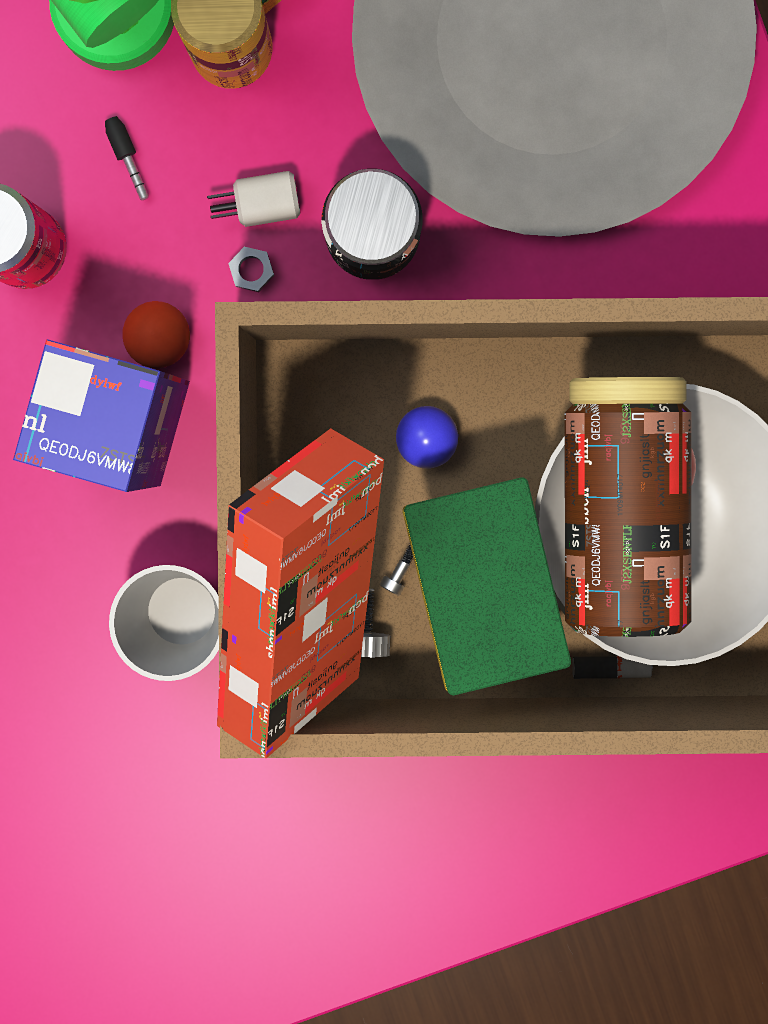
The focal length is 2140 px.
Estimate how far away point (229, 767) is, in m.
1.39
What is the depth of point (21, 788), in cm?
139.5
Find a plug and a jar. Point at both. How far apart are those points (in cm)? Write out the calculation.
Plug: at (125, 152), depth ≈ 136.9 cm
Jar: at (372, 223), depth ≈ 128.1 cm
Gap in the image plane ≈ 16.8 cm
Depth gap = 136.9 − 128.1 = 8.8 cm
Distance = √(gap in the image plane² + depth gap²) = √(16.8² + 8.8²) = 19.0 cm
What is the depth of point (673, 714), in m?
1.30
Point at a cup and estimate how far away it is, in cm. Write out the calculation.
Position in the image: (165, 623)
Edges: (164, 565), (164, 680)
Size in the image = 680 − 565 = 115 px
Actual size ≈ 7.0 cm
Depth = focal length × actual size / size in the image = 2140 × 7.0 / 115 = 130.3 cm
